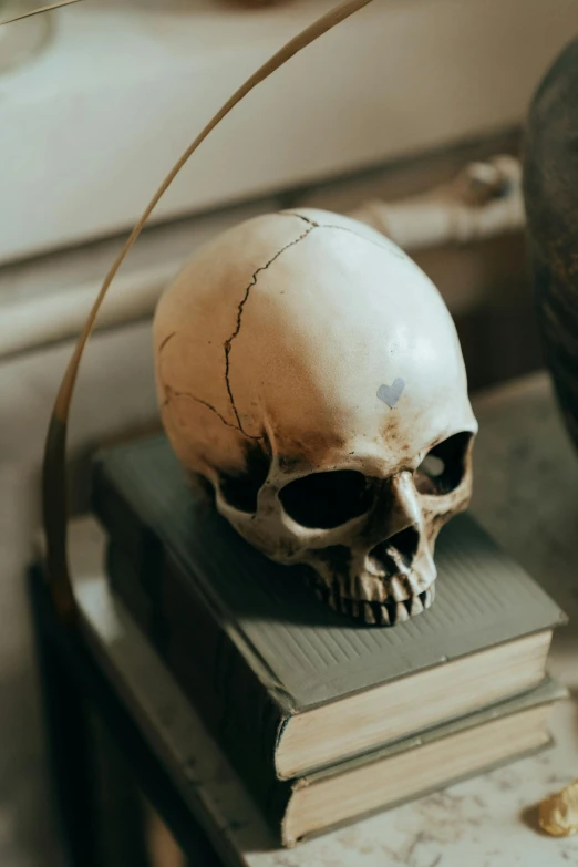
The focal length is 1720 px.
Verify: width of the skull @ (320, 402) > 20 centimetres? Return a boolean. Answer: False
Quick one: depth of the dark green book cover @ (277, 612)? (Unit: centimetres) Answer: The z-distance from the camera to the dark green book cover @ (277, 612) is 82.0 centimetres.
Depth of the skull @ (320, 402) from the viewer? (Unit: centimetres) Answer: The skull @ (320, 402) lies at roughly 75.6 centimetres from the camera.
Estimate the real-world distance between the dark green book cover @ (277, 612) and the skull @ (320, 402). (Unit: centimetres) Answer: The distance separating the dark green book cover @ (277, 612) and the skull @ (320, 402) is roughly 12.0 centimetres.
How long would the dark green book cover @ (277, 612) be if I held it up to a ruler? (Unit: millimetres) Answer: Lengthwise, the dark green book cover @ (277, 612) comes in at around 216 millimetres.
